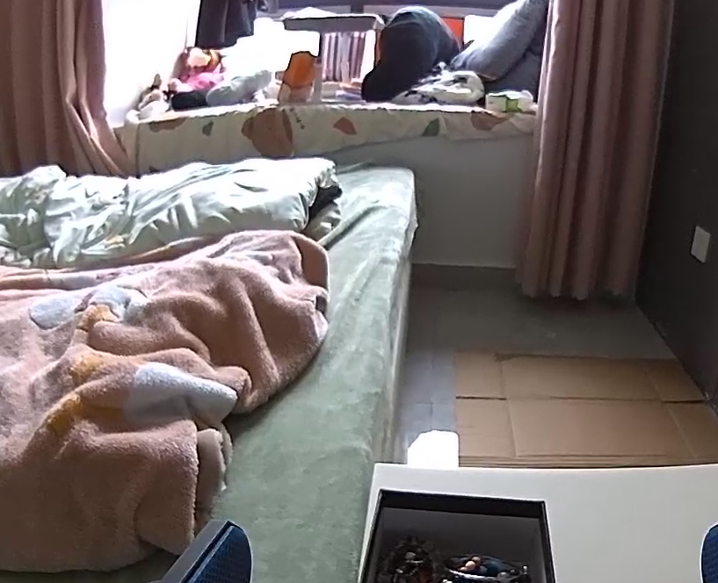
Input: How much distance separates the camera from the spot at (488, 203)? A rough figure will do. Use a full sentence.
Output: The camera's distance to the spot at (488, 203) comes out to 6 ft.
Input: Let me know the depth of the spot at (696, 296). A rough figure will do. Use a full sentence.
Output: The distance from the camera to the spot at (696, 296) is 4 ft.
Input: Relative to the spot at (162, 367), how far back does the spot at (345, 183) sit? A rough figure will do. Use a full sentence.
Output: The spot at (345, 183) sits deeper in the scene than the spot at (162, 367), by 4 ft.
Input: distance from the spot at (345, 183) to the spot at (488, 203)? A rough figure will do. Use a full sentence.
Output: The spot at (345, 183) and the spot at (488, 203) sit about 2 ft from each other.
Input: Now determine: the spot at (618, 541) or the spot at (409, 435), which is farther from the camera? Use a full sentence.
Output: As for the spot at (618, 541) and the spot at (409, 435), the farther away is the spot at (409, 435).
Input: What distance is the spot at (551, 235) from the camera at? A rough figure will do. Use a full sentence.
Output: From the viewpoint of this photo, the spot at (551, 235) is 5 ft away.
Input: If you stretched a string from the spot at (618, 541) straight to the spot at (696, 296), how long would it be? A rough figure will do. Use a full sentence.
Output: The straight-line distance between the spot at (618, 541) and the spot at (696, 296) is 4 ft.
